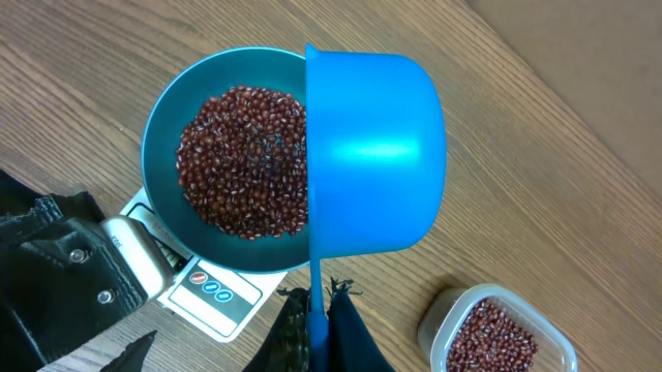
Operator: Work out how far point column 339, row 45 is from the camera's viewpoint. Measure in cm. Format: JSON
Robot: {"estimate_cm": 37.2}
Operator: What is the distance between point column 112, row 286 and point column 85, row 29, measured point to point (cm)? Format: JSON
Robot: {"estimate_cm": 28.7}
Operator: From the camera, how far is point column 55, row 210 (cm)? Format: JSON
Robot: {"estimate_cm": 13.2}
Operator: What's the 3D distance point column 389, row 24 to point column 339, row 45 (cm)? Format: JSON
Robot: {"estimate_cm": 6.9}
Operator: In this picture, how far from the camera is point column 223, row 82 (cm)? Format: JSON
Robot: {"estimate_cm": 27.1}
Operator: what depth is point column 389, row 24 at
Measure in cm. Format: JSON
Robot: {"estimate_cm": 38.9}
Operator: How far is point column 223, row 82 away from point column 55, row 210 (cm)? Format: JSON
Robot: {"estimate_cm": 17.0}
